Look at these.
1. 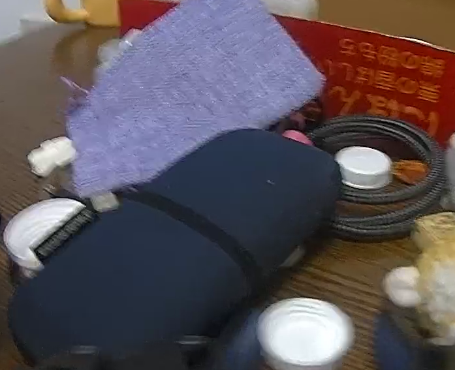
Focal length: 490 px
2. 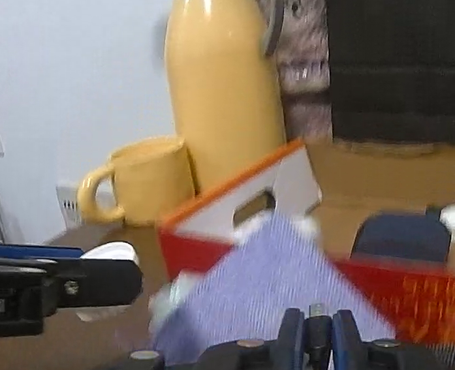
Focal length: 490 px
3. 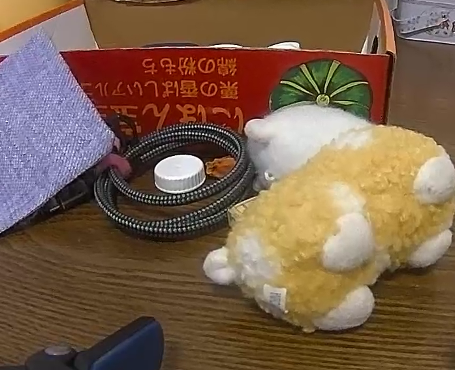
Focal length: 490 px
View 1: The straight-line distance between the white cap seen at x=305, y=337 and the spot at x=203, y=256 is 4.3 cm.
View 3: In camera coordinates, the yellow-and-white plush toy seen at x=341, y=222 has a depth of 15.8 cm.
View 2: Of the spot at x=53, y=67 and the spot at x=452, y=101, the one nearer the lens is the spot at x=452, y=101.
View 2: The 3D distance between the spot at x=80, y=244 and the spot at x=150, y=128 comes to 55.8 cm.
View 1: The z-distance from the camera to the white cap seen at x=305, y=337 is 15.4 cm.
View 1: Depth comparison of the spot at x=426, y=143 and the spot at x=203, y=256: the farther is the spot at x=426, y=143.
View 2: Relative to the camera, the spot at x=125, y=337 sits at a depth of 34.8 cm.
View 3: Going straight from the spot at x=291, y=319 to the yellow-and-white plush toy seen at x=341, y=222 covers 4.1 cm.
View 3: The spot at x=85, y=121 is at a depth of 26.0 cm.
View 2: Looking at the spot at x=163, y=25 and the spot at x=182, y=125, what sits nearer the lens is the spot at x=182, y=125.
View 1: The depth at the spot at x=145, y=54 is 27.7 cm.
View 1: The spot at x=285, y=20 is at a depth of 26.8 cm.
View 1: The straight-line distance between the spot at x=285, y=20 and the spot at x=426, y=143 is 10.6 cm.
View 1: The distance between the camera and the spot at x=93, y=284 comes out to 15.1 cm.
